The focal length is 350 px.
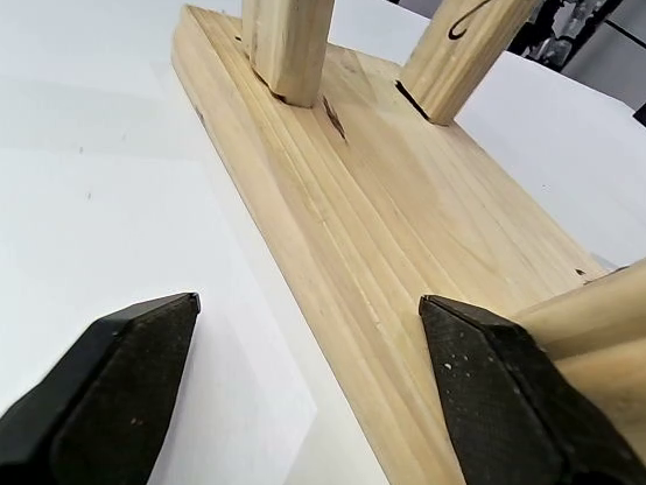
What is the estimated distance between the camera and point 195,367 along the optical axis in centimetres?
9.2

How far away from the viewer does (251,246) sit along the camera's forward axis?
130 millimetres

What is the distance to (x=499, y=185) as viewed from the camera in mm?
195

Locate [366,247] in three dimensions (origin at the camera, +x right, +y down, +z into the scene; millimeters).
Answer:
(14, 2, 116)

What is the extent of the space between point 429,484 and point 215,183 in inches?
4.90

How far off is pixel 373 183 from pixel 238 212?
5.5cm

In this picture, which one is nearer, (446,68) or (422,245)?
(422,245)

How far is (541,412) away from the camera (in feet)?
0.178

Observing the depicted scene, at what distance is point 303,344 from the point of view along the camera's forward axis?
110 millimetres

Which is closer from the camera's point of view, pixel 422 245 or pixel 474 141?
pixel 422 245

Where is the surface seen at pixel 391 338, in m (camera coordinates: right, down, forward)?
(0.019, 0.027, 0.097)

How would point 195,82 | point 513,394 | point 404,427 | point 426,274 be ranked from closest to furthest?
point 513,394, point 404,427, point 426,274, point 195,82

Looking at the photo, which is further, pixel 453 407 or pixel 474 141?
pixel 474 141

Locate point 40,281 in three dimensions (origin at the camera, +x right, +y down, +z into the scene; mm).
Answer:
(-72, 10, 88)

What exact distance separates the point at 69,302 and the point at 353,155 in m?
0.113

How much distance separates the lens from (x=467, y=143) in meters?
0.222

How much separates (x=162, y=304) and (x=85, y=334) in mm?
17

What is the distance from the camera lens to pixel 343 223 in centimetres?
12.0

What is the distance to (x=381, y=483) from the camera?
0.090 meters

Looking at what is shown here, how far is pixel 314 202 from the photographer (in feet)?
0.420

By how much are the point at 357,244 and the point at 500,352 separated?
0.058 m

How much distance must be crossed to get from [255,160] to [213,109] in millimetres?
43

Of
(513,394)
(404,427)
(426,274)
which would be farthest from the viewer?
(426,274)
